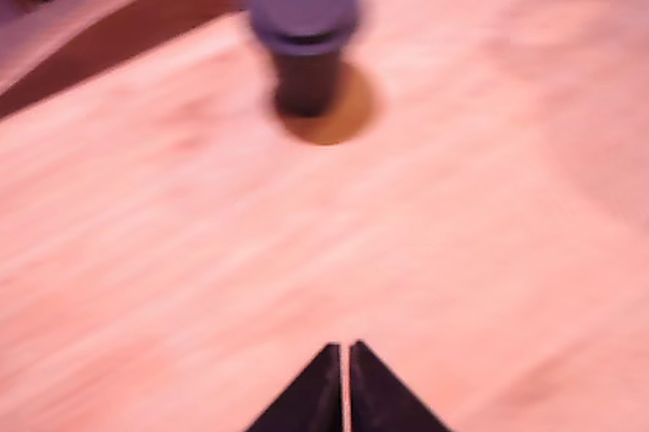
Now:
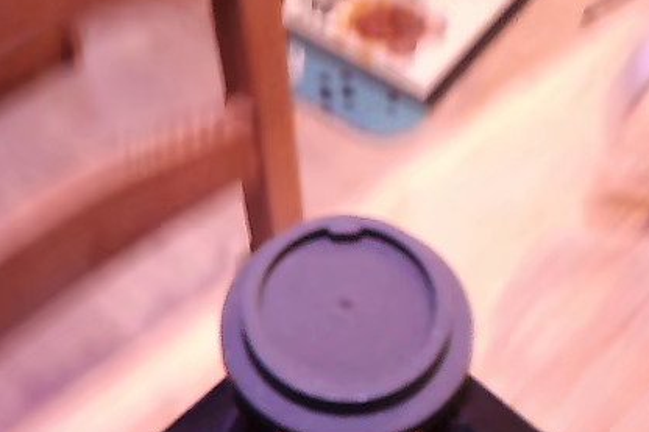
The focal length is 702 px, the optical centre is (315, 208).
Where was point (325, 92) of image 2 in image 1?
out of view
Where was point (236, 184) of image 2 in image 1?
out of view
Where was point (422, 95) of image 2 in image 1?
out of view
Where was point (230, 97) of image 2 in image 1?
out of view
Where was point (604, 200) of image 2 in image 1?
out of view
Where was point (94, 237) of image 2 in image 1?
[201, 17]
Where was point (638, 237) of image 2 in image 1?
out of view
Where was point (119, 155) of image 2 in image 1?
out of view
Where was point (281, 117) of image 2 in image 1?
out of view
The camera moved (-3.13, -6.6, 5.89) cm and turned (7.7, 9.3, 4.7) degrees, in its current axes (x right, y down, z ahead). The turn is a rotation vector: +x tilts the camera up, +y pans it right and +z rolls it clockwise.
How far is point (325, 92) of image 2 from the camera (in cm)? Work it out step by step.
In image 1: out of view, so can't triangulate
Estimated depth ≈ 127.8 cm
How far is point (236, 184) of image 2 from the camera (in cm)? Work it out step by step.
In image 1: out of view, so can't triangulate
Estimated depth ≈ 43.1 cm
